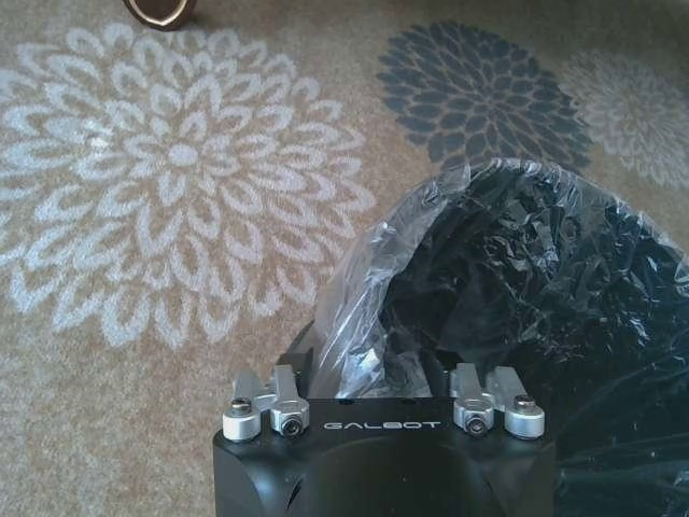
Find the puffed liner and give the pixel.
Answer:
(355,312)

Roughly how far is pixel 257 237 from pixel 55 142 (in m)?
0.233

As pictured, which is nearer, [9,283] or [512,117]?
[9,283]

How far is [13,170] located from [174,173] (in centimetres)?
15.1

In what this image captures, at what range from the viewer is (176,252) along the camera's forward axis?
43.1 cm

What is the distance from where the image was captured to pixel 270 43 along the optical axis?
1.947 feet

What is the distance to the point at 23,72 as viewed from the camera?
46.7 centimetres

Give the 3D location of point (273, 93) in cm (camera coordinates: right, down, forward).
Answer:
(-9.5, -22.6, 55.7)

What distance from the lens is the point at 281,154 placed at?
20.43 inches

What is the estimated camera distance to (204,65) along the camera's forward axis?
1.784ft

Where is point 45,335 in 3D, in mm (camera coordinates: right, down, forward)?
(-262, 62, 367)

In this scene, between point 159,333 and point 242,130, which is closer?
point 159,333

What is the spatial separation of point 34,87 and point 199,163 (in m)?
0.194

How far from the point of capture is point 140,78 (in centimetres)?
50.7

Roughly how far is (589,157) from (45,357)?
2.539 ft

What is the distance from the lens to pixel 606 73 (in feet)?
2.664

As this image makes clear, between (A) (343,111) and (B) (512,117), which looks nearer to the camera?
(A) (343,111)

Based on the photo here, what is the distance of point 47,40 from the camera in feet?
1.618
